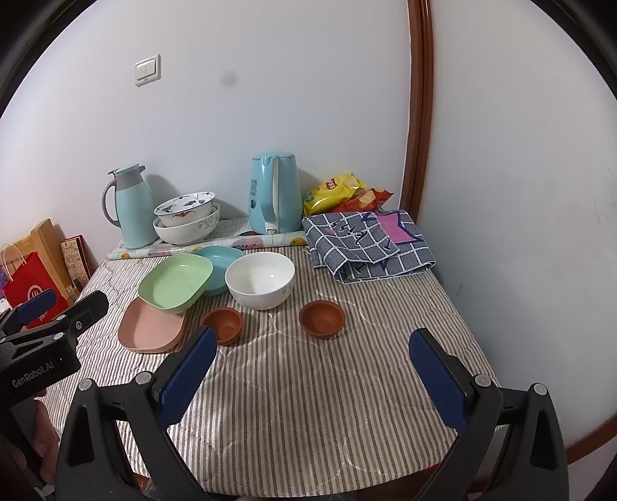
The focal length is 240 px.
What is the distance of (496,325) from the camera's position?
0.394 meters

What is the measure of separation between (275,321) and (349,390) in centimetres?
16.8

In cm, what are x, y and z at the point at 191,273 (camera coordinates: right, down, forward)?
(-23.9, 2.1, 42.3)

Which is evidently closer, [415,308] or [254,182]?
[415,308]

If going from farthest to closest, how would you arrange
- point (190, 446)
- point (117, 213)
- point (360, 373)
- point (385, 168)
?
point (385, 168) → point (117, 213) → point (360, 373) → point (190, 446)

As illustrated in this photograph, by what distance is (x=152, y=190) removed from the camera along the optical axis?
2.007 feet

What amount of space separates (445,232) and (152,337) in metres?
0.739

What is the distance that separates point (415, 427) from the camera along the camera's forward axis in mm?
236

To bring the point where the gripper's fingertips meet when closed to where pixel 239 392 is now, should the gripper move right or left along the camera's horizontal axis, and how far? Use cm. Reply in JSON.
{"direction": "left", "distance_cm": 10.4}

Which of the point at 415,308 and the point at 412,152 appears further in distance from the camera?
the point at 412,152

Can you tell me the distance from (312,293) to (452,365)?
379 mm

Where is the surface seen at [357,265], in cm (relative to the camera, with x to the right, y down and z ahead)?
(9.2, 0.6, 49.0)

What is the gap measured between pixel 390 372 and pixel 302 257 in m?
0.322

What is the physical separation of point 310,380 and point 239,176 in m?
0.588

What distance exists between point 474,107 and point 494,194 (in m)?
0.214

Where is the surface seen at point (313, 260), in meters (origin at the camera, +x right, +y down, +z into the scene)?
(0.000, -0.004, 0.504)

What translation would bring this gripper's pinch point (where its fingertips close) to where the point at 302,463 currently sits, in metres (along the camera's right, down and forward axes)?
(-0.014, 0.203, 0.078)

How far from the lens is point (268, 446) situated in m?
0.222

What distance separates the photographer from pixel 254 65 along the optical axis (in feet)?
1.536

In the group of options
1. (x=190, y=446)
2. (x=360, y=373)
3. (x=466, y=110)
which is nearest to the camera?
(x=190, y=446)

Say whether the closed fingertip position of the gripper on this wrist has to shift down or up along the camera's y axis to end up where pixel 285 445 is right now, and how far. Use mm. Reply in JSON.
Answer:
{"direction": "down", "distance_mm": 188}

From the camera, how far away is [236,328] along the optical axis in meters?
0.359

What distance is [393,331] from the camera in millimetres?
374

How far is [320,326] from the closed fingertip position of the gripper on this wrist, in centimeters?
25.5

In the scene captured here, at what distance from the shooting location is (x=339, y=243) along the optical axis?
1.593 ft

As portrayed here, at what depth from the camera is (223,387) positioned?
0.285 m

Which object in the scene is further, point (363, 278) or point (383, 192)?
point (383, 192)
